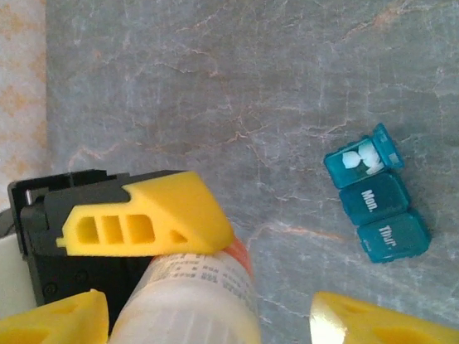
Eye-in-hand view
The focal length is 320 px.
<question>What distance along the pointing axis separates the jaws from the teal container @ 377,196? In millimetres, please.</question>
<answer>roughly 127 mm</answer>
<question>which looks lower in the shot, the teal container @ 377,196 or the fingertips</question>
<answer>the fingertips</answer>
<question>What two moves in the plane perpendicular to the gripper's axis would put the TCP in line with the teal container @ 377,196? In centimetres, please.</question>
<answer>11.5 cm to the right; 3.2 cm down</answer>
